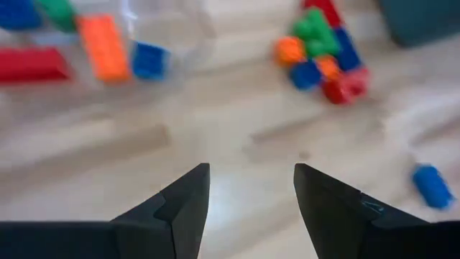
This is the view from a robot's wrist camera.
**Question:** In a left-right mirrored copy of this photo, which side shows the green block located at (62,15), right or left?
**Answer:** Right.

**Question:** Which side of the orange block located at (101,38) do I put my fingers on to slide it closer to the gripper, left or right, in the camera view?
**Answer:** Left.

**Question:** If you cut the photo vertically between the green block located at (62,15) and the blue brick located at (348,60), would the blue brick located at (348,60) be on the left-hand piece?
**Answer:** No.

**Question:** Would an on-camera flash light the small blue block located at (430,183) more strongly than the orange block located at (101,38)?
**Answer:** No.

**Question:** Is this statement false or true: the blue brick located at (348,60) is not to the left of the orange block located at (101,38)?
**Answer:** True.

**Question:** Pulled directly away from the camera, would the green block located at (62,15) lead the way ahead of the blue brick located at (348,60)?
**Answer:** No.

